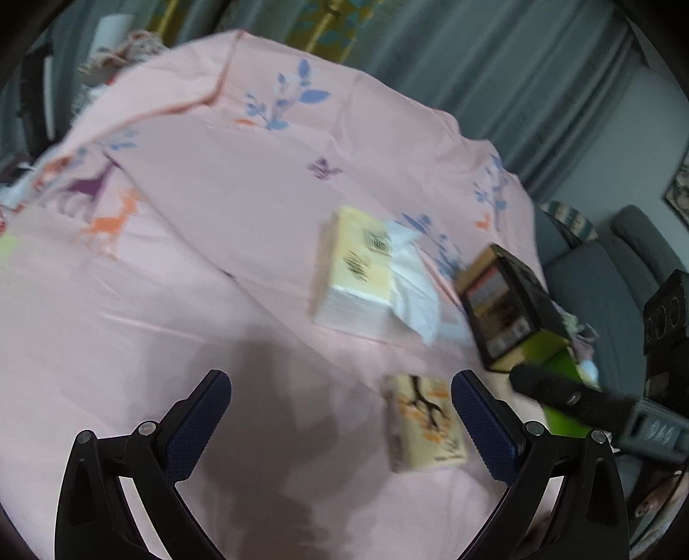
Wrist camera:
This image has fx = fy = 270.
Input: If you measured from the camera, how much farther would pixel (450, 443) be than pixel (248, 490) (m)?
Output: 0.042 meters
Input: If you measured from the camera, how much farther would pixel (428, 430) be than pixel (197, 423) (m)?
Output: 0.086 meters
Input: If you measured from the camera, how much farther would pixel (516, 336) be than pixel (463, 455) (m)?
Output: 0.095 meters
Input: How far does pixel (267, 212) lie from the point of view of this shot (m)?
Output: 0.279 meters
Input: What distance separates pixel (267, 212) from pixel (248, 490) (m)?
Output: 0.264 meters
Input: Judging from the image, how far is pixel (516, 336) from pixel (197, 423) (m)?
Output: 0.301 meters
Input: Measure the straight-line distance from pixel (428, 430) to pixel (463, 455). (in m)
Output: 0.038 meters
